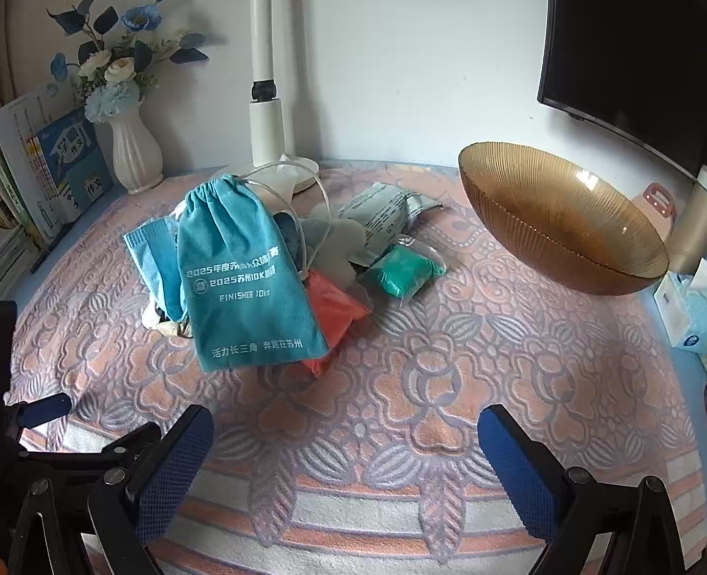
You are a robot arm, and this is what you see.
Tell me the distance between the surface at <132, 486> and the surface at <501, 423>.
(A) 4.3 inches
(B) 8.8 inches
A
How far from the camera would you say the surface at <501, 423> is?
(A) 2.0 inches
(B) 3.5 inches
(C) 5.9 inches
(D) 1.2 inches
B
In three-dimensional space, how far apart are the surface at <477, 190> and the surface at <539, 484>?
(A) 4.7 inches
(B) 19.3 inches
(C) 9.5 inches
C
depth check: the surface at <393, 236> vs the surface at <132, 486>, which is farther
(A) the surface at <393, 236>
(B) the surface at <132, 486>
A
